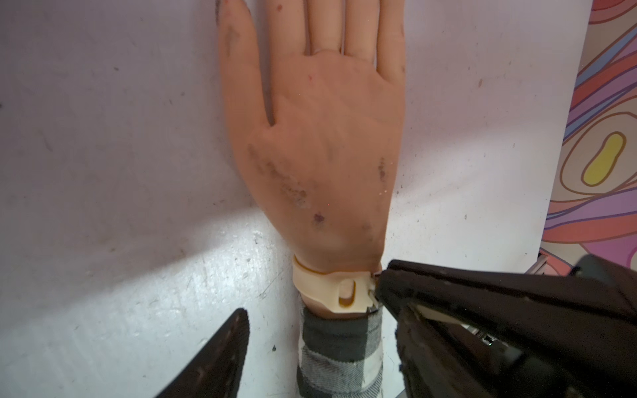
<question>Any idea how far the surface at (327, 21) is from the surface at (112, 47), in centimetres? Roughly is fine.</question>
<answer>9 cm.</answer>
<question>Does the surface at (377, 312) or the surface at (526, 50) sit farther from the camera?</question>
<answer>The surface at (526, 50).</answer>
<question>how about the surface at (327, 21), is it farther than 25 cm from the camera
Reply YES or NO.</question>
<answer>NO.</answer>
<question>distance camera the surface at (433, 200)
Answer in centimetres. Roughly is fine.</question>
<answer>22 cm.</answer>
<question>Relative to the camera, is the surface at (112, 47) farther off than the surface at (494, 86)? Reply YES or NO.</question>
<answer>NO.</answer>
